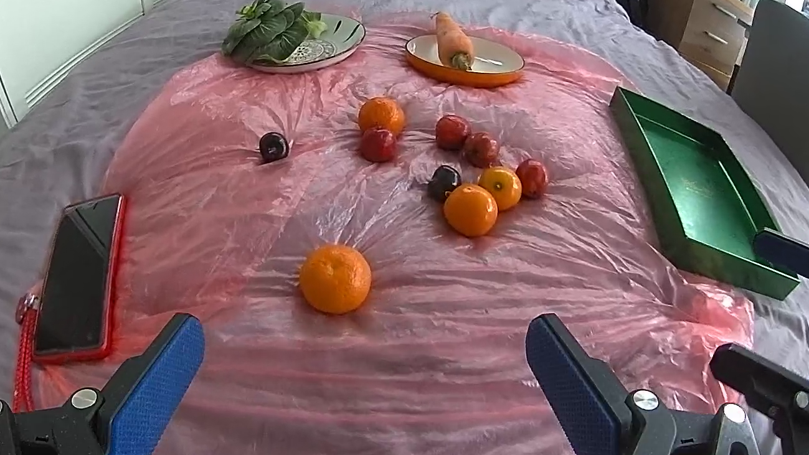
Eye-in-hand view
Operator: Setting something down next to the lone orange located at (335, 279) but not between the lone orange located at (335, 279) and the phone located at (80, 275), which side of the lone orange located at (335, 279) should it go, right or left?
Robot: Right.
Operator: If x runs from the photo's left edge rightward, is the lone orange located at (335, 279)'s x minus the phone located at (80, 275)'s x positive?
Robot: Yes.
